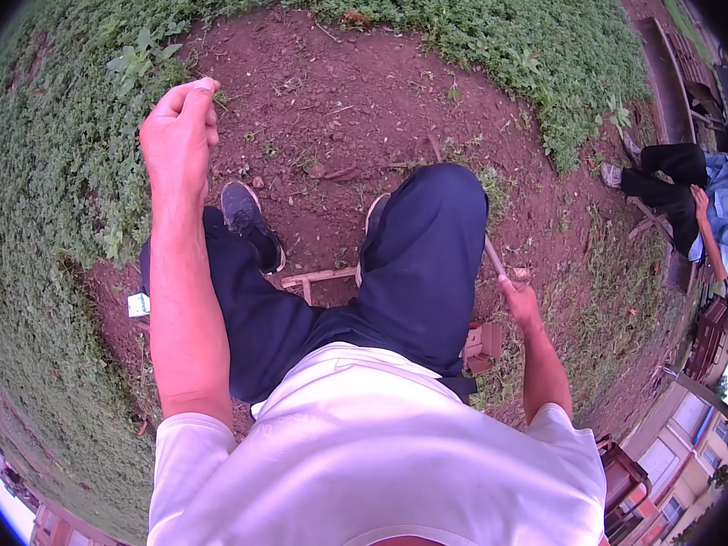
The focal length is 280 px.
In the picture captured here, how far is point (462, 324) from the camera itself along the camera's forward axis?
0.39 m

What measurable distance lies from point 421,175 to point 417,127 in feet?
1.63

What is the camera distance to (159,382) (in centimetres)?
22.8

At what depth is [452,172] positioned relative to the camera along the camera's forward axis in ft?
0.99

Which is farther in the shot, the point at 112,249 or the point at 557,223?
the point at 557,223

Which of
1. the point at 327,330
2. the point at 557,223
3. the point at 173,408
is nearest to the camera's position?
the point at 173,408

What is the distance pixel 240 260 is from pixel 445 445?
329 millimetres

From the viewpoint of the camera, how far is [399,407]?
0.32 m

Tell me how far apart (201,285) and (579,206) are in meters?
1.36

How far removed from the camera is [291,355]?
405mm

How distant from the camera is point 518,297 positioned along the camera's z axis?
1.776 ft

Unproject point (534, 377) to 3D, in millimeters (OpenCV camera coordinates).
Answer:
(310, 189, 413)

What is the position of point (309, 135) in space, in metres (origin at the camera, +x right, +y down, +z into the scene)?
(-0.138, -0.356, 0.652)

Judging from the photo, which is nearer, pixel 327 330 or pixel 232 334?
pixel 232 334

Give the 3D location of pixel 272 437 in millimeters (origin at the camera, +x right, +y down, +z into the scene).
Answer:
(-89, 163, 230)

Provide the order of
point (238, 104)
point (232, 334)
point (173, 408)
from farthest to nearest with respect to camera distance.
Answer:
point (238, 104), point (232, 334), point (173, 408)

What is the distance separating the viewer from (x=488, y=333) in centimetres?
89.4

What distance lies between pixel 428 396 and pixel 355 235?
0.53 m

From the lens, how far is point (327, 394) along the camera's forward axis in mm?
322

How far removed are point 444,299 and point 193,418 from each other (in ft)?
1.09

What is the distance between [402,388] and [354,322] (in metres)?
0.14

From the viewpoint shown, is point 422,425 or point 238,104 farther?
point 238,104

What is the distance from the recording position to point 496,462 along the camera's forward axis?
19.1 cm
